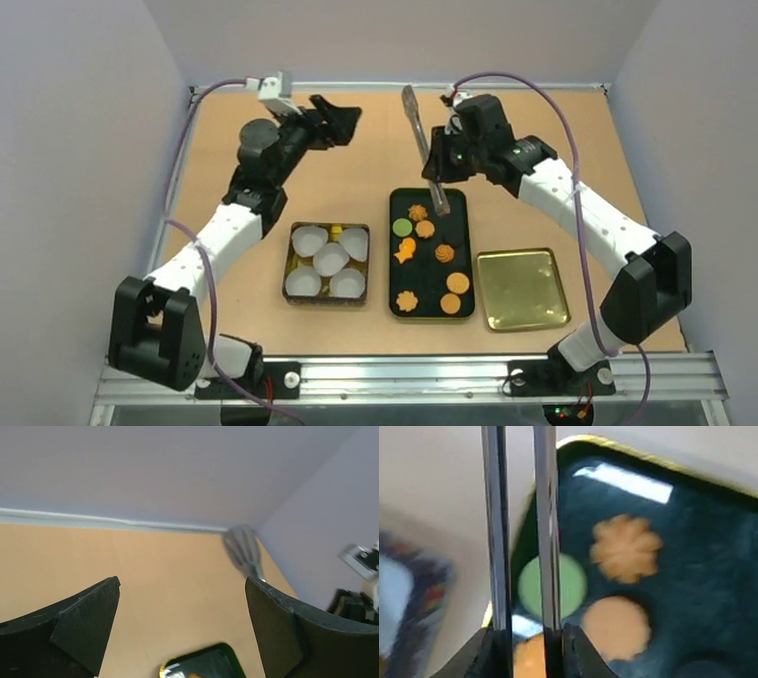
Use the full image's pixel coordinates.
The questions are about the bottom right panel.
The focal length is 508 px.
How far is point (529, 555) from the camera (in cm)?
33.5
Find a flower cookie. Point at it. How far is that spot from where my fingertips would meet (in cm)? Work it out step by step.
Where the fingertips would meet: at (531, 637), depth ≈ 14.9 cm
Flower cookie: at (625, 548), depth ≈ 31.3 cm
Ahead = object depth - fingertip depth = 31.3 - 14.9 = 16.4 cm
Right of the fingertips ≈ 5.2 cm
Down from the fingertips ≈ -3.4 cm
Total distance = √(ahead² + right² + down²) = √(16.4² + 5.2² + (-3.4)²) = 17.5 cm
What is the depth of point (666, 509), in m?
0.308
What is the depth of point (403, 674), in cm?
35.3
